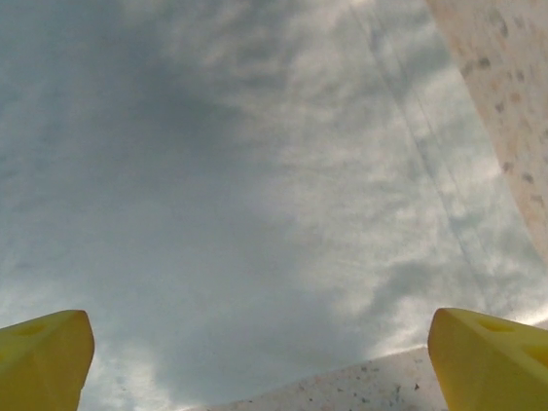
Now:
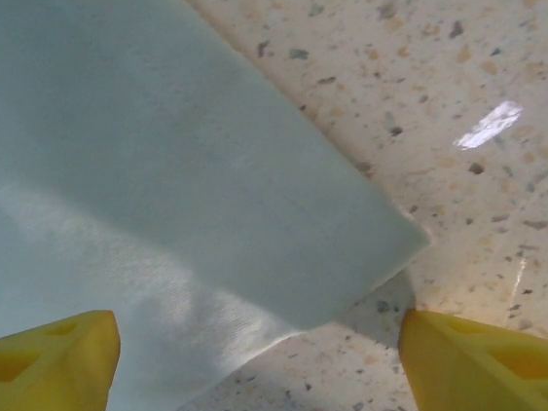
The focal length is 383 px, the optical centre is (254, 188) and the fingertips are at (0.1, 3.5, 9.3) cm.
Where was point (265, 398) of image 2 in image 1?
[377, 387]
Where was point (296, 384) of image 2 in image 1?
[408, 382]
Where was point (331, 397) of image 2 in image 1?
[429, 400]
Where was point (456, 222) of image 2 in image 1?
out of view
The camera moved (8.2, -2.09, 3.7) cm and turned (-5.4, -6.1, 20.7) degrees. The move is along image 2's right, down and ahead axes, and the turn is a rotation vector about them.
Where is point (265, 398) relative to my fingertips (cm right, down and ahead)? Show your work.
Same point in image 1: (377, 387)
Lens distortion: small
Without the rotation = (377, 387) rotated by (5.4, 6.1, -20.7) degrees = (475, 289)
Shift in x = 475 - 265 = 210 px
Pixels from centre = 475 - 254 = 221 px
Depth = (focal length * move right - pixels from centre * move ahead) / shift = (383 * 8.2 - 221 * 3.7) / 210 = (3140.6 - 817.7) / 210 = 2322.9 / 210 = 11.1 cm
Right of the camera = (x - centre x) * depth / focal length = (265 - 254) * 11.1 / 383 = 0.3 cm
Down from the camera = (y - centre y) * depth / focal length = (398 - 188) * 11.1 / 383 = 6.1 cm
Offset = (right, down, depth) - fingertips = (0.3, 6.1, 11.1) - (0.1, 3.5, 9.3) = (0.2, 2.6, 1.8) cm
Between the fingers? no
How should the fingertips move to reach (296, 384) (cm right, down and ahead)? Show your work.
Same point in image 1: (408, 382)
Lens distortion: small
Without the rotation = (408, 382) rotated by (5.4, 6.1, -20.7) degrees = (505, 275)
Shift in x = 505 - 296 = 209 px
Pixels from centre = 505 - 254 = 251 px
Depth = (focal length * move right - pixels from centre * move ahead) / shift = (383 * 8.2 - 251 * 3.7) / 209 = (3140.6 - 928.7) / 209 = 2211.9 / 209 = 10.6 cm
Right of the camera = (x - centre x) * depth / focal length = (296 - 254) * 10.6 / 383 = 1.2 cm
Down from the camera = (y - centre y) * depth / focal length = (384 - 188) * 10.6 / 383 = 5.4 cm
Offset = (right, down, depth) - fingertips = (1.2, 5.4, 10.6) - (0.1, 3.5, 9.3) = (1.1, 1.9, 1.3) cm
Between the fingers? no
